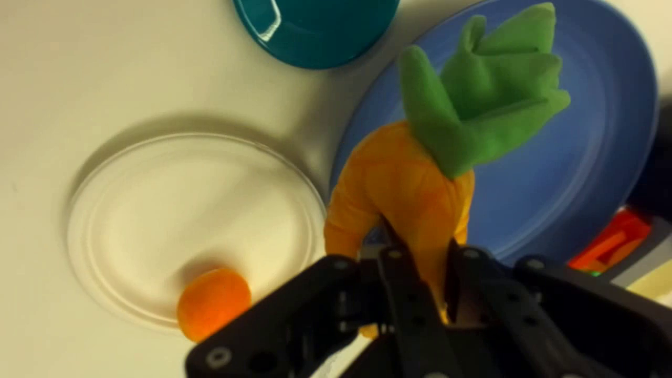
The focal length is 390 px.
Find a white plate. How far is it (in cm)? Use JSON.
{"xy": [173, 204], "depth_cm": 26.9}
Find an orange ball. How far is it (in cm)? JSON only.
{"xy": [212, 302], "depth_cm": 27.6}
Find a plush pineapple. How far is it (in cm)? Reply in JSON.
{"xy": [388, 173], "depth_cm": 13.9}
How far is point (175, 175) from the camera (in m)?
0.259
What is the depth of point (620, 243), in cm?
34.0
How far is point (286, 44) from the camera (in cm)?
22.8
